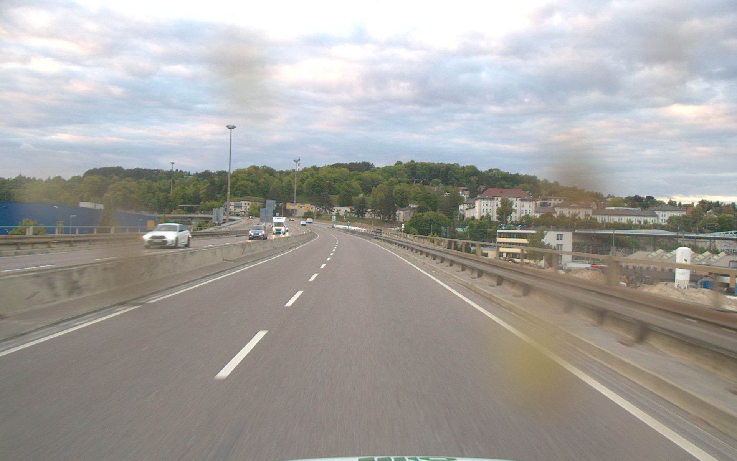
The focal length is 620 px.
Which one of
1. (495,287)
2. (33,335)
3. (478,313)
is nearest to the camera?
(33,335)

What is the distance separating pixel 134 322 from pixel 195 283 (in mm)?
7184

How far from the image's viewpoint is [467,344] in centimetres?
825

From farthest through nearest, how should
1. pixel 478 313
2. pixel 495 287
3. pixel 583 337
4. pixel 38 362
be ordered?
1. pixel 495 287
2. pixel 478 313
3. pixel 583 337
4. pixel 38 362

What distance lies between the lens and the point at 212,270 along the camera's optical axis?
68.0 ft

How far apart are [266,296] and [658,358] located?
29.4ft

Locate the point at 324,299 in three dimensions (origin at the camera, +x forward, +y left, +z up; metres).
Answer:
(13.17, 1.05, -1.48)

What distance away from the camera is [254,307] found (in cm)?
1191

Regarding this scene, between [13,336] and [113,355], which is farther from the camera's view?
[13,336]

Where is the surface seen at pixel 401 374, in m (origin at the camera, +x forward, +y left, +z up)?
(6.54, -0.28, -1.48)

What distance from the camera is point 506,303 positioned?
12287mm

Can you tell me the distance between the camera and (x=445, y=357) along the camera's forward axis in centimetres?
743

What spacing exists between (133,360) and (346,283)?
10333 millimetres

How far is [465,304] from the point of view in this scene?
41.8ft

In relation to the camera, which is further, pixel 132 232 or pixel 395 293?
pixel 132 232

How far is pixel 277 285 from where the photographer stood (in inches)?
648

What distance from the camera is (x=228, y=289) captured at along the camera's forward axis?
1531 centimetres

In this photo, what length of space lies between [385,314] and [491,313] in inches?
77.0

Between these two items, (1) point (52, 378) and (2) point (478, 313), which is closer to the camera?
(1) point (52, 378)

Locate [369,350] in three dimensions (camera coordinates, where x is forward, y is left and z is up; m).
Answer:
(7.82, 0.07, -1.48)

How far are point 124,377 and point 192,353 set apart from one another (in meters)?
1.25

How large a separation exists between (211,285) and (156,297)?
113 inches

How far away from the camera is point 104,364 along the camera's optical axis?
6.87 meters
